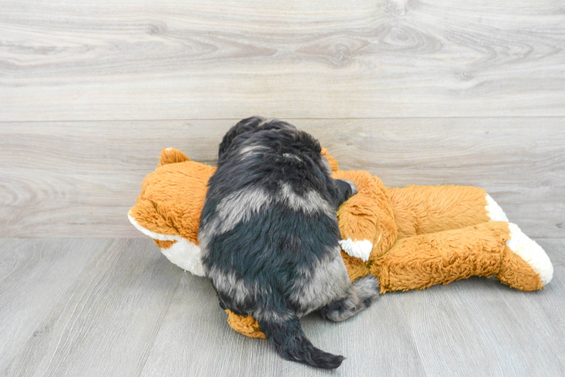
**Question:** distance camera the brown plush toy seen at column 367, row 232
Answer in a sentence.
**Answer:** The camera is 744 millimetres from the brown plush toy seen at column 367, row 232.

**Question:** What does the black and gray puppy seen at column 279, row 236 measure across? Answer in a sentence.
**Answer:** I'd put it at 219 millimetres.

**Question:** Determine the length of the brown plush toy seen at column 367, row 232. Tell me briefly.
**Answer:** Roughly 632 millimetres.

